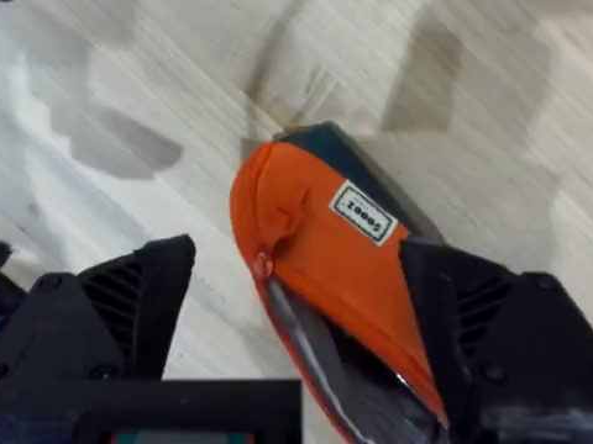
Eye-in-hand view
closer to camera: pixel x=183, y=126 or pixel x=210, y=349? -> pixel x=183, y=126
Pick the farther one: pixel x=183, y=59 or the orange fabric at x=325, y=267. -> pixel x=183, y=59
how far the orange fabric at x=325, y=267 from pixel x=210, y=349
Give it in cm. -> 20.6
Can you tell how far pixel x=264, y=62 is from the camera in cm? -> 27.0
